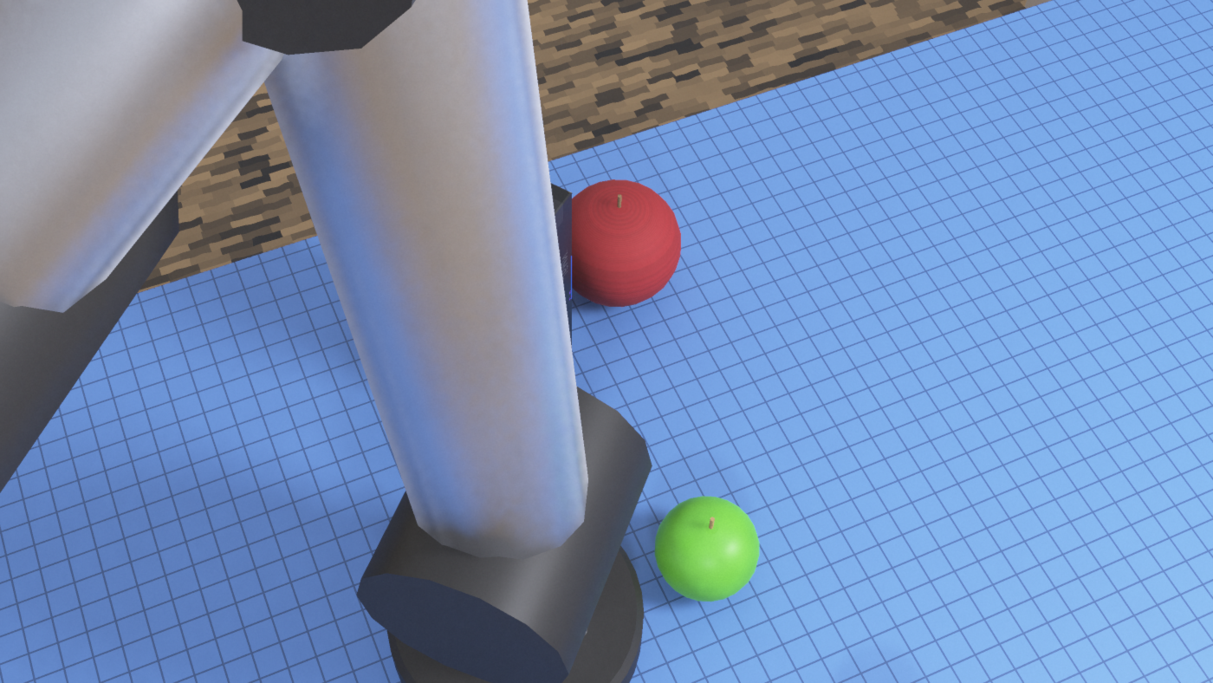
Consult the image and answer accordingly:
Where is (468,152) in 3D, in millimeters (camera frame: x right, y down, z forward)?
(-41, -57, 423)

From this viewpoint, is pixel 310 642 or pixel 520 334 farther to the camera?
pixel 310 642

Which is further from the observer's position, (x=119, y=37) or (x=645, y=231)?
(x=645, y=231)

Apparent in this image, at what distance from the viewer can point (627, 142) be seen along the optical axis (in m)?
1.012

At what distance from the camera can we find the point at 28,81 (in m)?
0.354

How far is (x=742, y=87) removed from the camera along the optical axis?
2.308 m

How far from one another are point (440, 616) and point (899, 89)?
1.912 feet

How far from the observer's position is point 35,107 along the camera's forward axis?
0.357 m

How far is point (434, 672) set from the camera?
2.483ft

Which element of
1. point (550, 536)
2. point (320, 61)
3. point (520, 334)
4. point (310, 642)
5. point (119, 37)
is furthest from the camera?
point (310, 642)

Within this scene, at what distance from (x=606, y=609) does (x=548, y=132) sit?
1.547 m

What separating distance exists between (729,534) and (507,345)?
31.6 centimetres

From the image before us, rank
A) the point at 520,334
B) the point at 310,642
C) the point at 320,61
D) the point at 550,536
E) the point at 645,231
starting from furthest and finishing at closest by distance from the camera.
the point at 645,231 → the point at 310,642 → the point at 550,536 → the point at 520,334 → the point at 320,61

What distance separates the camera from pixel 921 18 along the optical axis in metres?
2.406

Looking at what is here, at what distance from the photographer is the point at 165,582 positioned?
81.9 centimetres

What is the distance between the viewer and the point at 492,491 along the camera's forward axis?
581 millimetres

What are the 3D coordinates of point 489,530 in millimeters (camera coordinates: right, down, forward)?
(-51, 81, 608)

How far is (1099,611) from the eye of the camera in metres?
0.822

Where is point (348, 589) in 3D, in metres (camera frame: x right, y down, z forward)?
(-0.150, 0.144, 0.819)

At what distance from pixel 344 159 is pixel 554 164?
58.7cm

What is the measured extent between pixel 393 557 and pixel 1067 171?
0.604 metres

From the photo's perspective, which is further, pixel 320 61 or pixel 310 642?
pixel 310 642

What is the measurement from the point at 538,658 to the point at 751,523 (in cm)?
19.2
